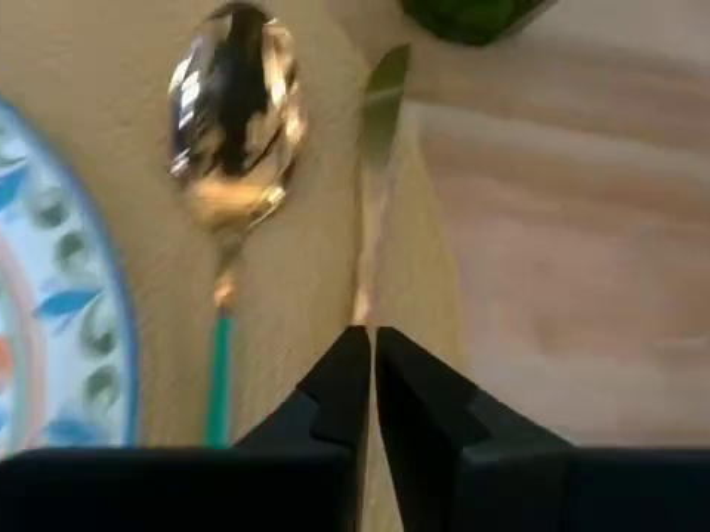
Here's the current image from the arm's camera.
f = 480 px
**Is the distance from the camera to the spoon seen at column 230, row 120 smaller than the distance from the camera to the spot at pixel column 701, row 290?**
yes

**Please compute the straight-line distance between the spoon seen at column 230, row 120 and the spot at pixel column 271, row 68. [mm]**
19 mm

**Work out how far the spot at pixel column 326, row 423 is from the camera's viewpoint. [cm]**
6.2 cm

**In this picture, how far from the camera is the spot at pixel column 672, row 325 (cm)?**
17.9 cm

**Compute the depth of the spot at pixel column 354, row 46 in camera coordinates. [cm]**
16.5 cm

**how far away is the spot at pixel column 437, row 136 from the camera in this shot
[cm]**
16.9 cm

